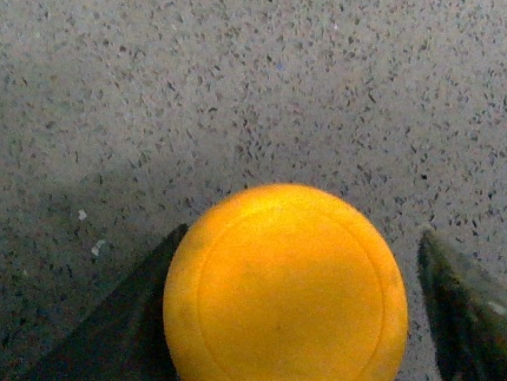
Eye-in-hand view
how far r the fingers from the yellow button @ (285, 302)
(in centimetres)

2.9 centimetres.

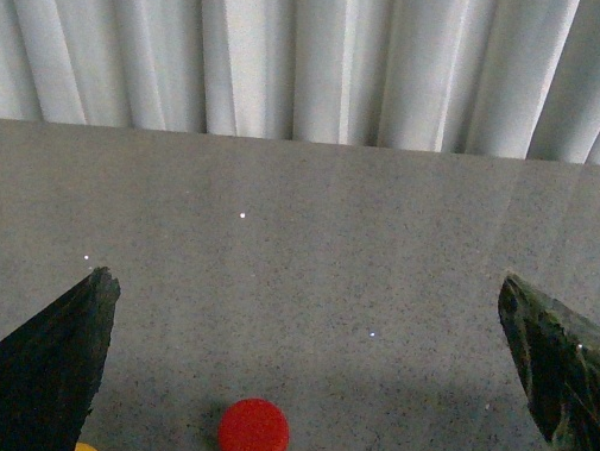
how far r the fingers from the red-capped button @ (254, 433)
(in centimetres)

18.4 centimetres.

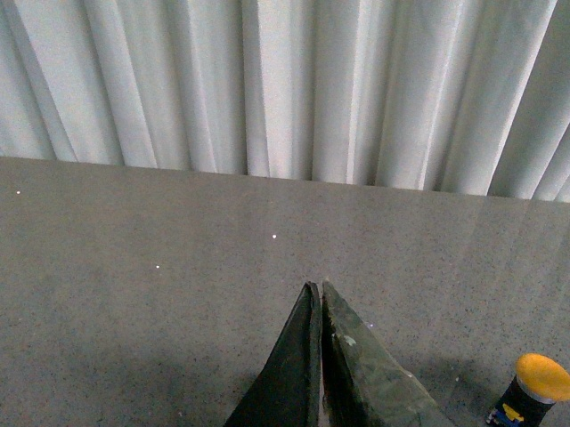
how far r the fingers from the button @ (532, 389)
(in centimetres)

24.2 centimetres.

